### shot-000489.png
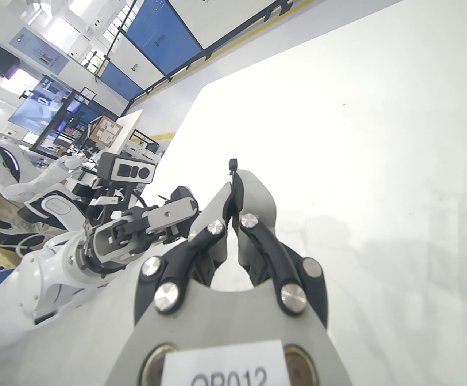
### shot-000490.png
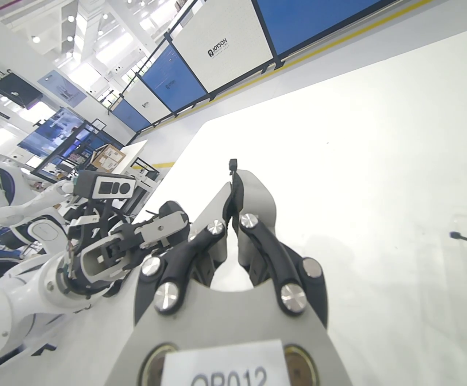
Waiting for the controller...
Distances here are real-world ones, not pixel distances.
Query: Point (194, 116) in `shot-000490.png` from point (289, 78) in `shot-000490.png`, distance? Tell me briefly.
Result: Straight line: 181.8 cm.
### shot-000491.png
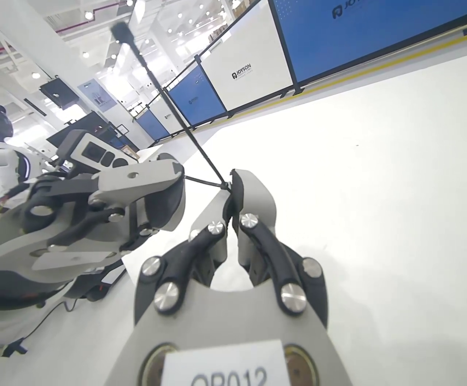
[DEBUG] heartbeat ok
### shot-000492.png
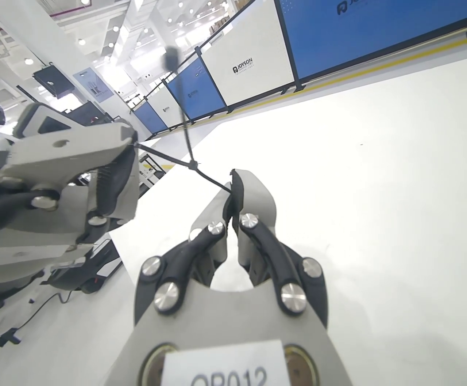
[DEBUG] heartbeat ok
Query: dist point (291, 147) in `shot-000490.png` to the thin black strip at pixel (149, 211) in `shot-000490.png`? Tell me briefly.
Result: I'd say 47.8 cm.
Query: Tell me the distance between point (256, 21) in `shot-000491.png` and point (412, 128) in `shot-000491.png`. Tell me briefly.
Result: 226.8 cm or so.
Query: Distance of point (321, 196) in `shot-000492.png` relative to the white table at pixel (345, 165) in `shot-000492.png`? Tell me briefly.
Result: About 6.7 cm.
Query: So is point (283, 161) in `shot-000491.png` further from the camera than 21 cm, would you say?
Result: Yes.
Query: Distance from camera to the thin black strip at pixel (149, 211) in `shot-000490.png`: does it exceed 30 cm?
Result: Yes.
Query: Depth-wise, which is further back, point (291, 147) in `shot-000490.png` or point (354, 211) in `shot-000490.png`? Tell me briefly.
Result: The more distant is point (291, 147) in `shot-000490.png`.
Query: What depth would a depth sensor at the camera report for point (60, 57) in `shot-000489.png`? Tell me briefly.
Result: About 325.4 cm from the camera.
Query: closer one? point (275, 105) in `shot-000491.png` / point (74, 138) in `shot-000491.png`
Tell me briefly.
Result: The closer one is point (74, 138) in `shot-000491.png`.
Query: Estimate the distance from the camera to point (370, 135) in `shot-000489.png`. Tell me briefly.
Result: Point (370, 135) in `shot-000489.png` sits about 23.4 cm away.
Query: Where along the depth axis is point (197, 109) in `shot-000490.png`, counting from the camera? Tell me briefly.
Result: That's 311.9 cm.
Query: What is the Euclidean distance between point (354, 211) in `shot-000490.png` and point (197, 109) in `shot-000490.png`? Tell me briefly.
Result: I'd say 339.6 cm.
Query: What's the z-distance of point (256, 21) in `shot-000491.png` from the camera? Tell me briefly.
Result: The depth is 177.0 cm.
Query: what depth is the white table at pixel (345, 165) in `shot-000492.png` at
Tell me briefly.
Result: It's roughly 24.7 cm from the lens.
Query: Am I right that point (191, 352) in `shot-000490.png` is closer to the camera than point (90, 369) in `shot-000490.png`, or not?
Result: Yes.
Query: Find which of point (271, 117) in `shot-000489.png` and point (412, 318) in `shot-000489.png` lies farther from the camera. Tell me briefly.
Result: I think point (271, 117) in `shot-000489.png`.
